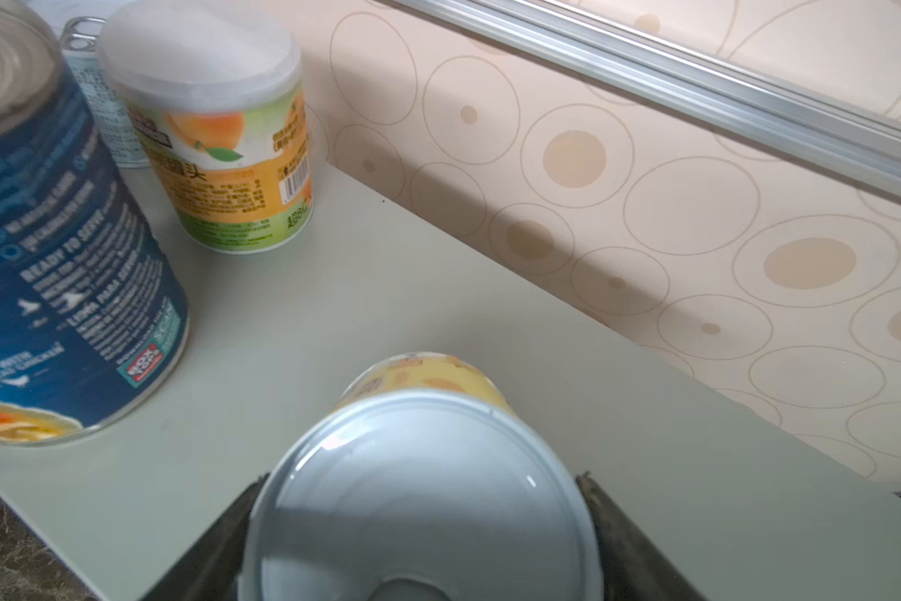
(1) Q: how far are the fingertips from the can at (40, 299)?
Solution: I estimate 11.1 cm.
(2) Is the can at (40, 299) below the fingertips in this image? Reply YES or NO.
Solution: NO.
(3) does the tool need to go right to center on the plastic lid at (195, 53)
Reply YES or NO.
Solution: NO
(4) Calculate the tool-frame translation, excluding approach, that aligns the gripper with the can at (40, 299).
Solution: In the end effector's frame, pointing the fingers straight at the can at (40, 299) calls for a shift of 10.0 cm left and 4.1 cm up.
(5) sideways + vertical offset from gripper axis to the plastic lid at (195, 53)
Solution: Move the gripper 8.6 cm left and 9.8 cm up.
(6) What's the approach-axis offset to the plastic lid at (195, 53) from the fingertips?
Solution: It's 10.6 cm.
